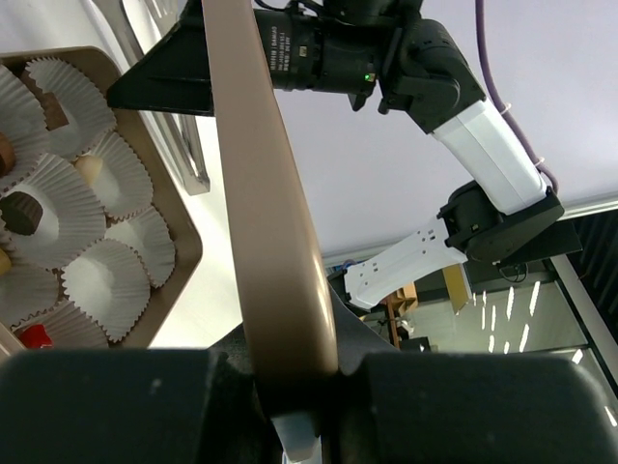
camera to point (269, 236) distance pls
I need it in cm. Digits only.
6.2
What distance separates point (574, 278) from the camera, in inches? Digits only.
144.3
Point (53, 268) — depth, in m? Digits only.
0.223
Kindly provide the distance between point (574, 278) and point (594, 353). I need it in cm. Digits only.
69.4
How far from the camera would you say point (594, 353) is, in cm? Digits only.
341.9
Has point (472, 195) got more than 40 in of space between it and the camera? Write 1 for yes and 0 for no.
0
